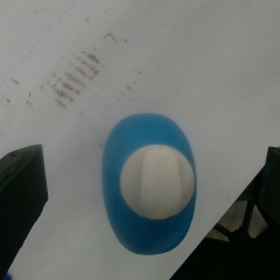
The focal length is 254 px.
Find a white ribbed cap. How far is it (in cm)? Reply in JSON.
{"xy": [157, 180], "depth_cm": 10.2}
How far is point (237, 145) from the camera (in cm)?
30.6
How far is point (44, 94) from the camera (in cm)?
29.8
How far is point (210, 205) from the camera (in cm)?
30.2
